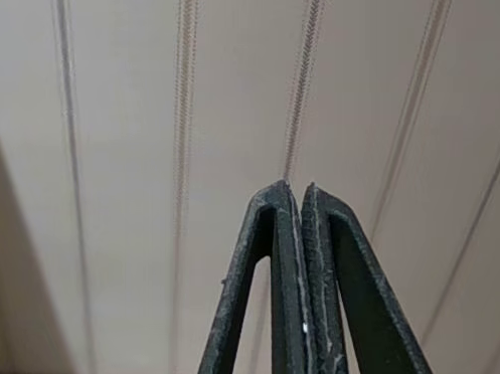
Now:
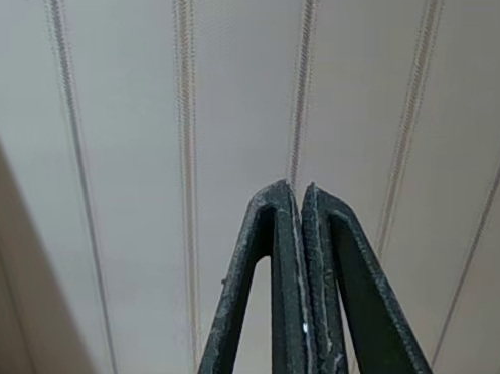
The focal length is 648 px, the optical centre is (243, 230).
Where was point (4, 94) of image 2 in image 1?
[2, 77]
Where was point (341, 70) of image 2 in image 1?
[341, 79]
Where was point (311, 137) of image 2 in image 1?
[306, 143]
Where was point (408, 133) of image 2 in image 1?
[402, 145]
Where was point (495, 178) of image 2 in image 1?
[484, 196]
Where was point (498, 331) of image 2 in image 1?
[476, 348]
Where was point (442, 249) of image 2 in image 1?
[427, 263]
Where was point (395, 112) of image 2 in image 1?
[391, 124]
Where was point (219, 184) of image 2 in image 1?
[212, 183]
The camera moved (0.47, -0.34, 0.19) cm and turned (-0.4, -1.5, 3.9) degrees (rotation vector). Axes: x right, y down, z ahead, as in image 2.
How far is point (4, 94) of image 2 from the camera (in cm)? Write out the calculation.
In image 1: (2, 77)
Lens distortion: small
Corrected for the turn = (2, 77) rotated by (0.4, 1.5, -3.9) degrees = (11, 90)
Shift in x = 11 - 4 = 7 px, too small to triangulate
Depth by eye ≈ 52.7 cm
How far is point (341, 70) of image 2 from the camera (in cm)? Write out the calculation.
In image 1: (341, 79)
Lens distortion: small
Corrected for the turn = (341, 79) rotated by (0.4, 1.5, -3.9) degrees = (348, 67)
Shift in x = 348 - 341 = 7 px, too small to triangulate
Depth by eye ≈ 49.0 cm
